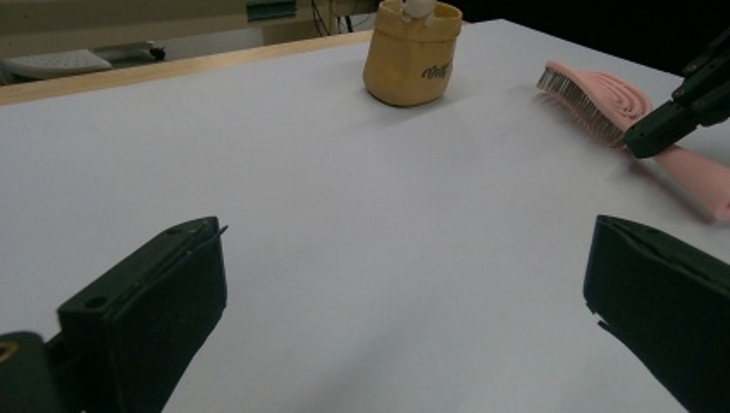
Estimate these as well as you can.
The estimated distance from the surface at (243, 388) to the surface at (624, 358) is 16.8 centimetres.
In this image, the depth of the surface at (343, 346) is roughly 16.3 centimetres.
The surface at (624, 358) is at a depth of 17.0 centimetres.
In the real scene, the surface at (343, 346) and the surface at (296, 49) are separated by 43.5 centimetres, point to point.
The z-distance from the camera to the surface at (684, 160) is 26.7 centimetres.
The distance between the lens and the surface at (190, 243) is 7.5 centimetres.
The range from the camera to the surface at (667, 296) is 6.8 centimetres.
